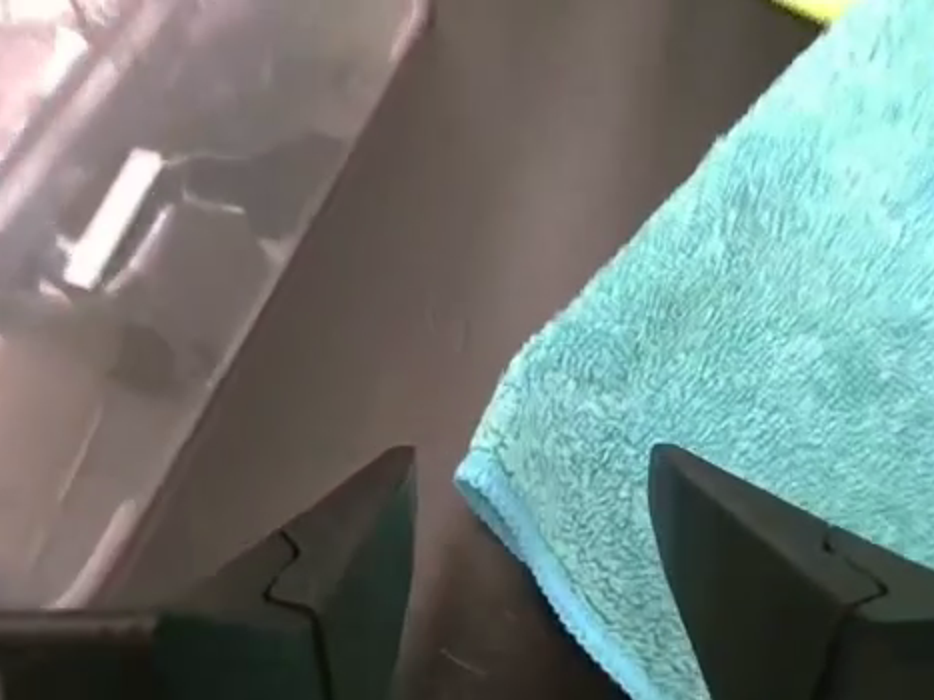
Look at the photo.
(1) Compute the depth of the turquoise towel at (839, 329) in camera coordinates. Answer in cm. Roughly is fine. Answer in JSON.
Solution: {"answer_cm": 15}
(2) In the gripper's camera frame: up or down to point at the turquoise towel? Answer in JSON.
Solution: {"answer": "up"}
(3) Relative to the gripper, how far over to the left or right is the turquoise towel (cm)? Roughly is fine. Answer in JSON. Use signs: + is right.
Solution: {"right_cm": 8}
